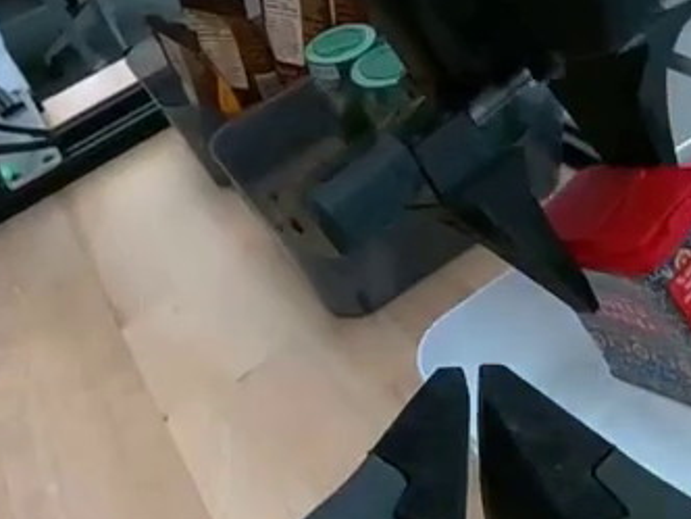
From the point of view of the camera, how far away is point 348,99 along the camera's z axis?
1.329 feet

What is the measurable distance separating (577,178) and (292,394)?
205 mm

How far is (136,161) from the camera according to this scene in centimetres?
61.5

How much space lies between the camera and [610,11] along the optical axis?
0.16m

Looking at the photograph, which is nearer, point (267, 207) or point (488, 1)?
point (488, 1)

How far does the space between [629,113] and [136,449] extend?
0.32 m

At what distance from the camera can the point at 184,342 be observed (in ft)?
1.45

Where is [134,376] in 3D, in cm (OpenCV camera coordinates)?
(-13.1, 7.3, 43.4)

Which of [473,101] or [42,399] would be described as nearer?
[473,101]

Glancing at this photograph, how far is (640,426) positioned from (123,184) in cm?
46.0

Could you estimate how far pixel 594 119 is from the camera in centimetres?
24.7

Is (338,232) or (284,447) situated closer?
(338,232)

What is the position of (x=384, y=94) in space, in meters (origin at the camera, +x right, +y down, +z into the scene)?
(0.022, -0.090, 0.372)

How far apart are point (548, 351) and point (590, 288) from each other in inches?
3.95

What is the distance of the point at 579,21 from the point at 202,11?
38.3 centimetres

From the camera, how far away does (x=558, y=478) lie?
6.5 cm

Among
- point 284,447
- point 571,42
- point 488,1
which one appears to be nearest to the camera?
point 571,42

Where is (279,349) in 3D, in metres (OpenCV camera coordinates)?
(-0.039, 0.054, 0.411)

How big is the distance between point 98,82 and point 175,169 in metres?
0.22

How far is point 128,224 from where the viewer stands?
552mm

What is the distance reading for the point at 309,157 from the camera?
475 mm

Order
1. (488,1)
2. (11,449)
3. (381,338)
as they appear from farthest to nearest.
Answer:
(11,449)
(381,338)
(488,1)

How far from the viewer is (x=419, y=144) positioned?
19.5cm
